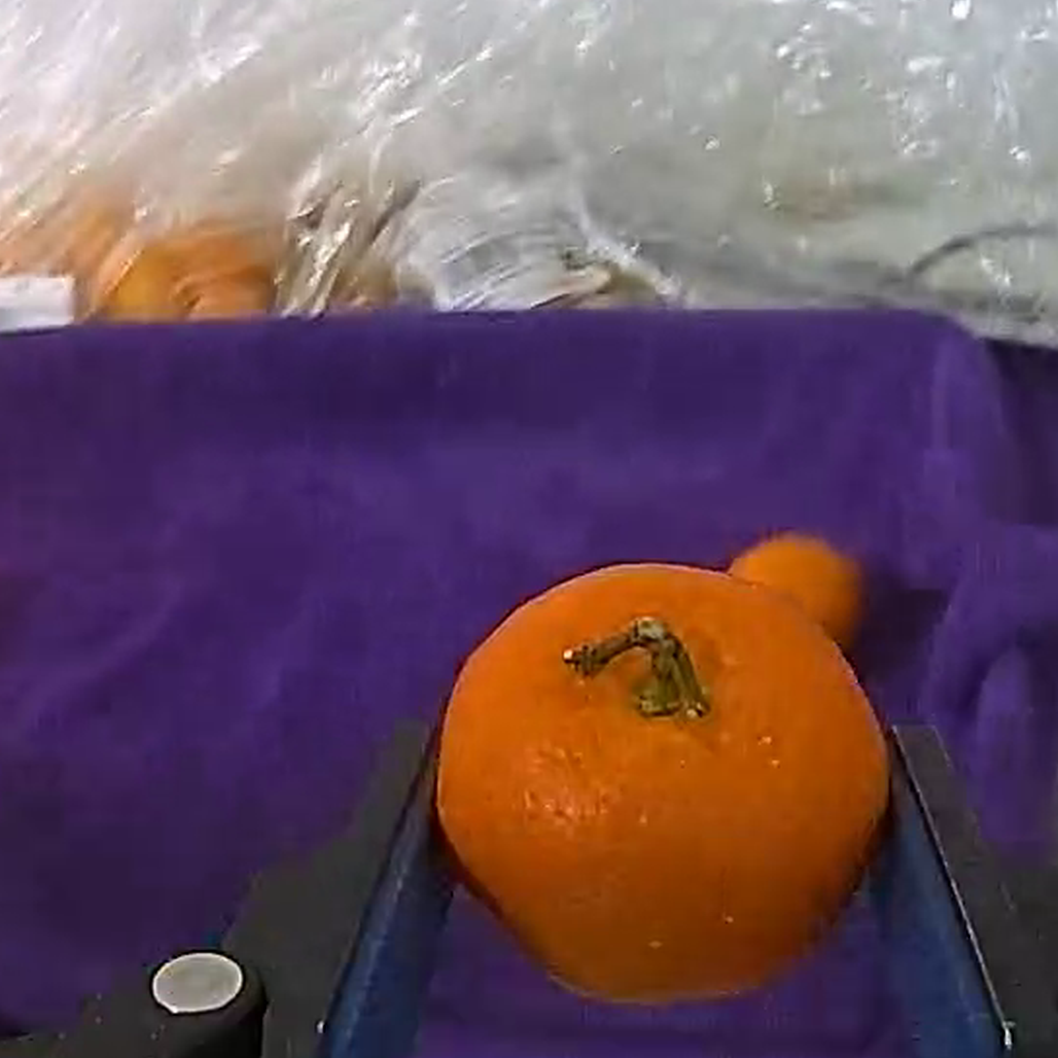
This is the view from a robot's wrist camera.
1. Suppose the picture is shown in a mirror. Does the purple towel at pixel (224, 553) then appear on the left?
no
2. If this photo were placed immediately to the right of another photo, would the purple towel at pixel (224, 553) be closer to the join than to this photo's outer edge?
yes
